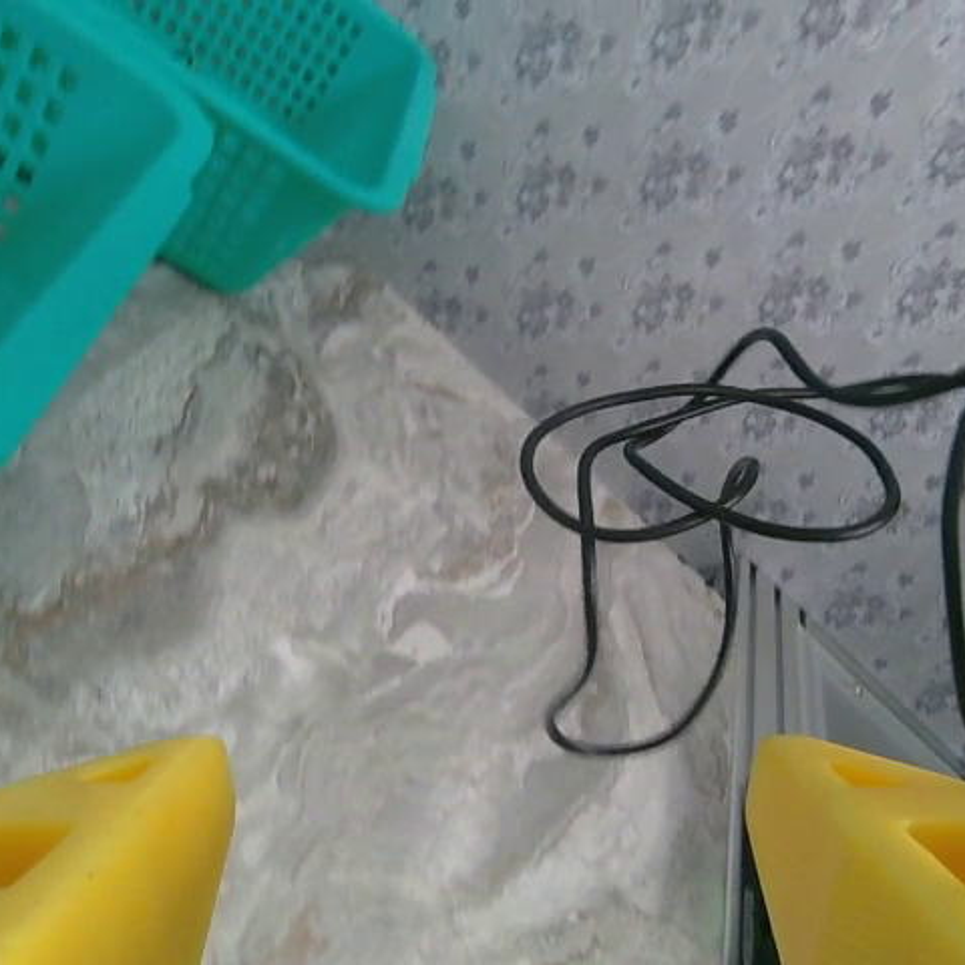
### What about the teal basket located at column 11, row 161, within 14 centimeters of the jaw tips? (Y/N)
N.

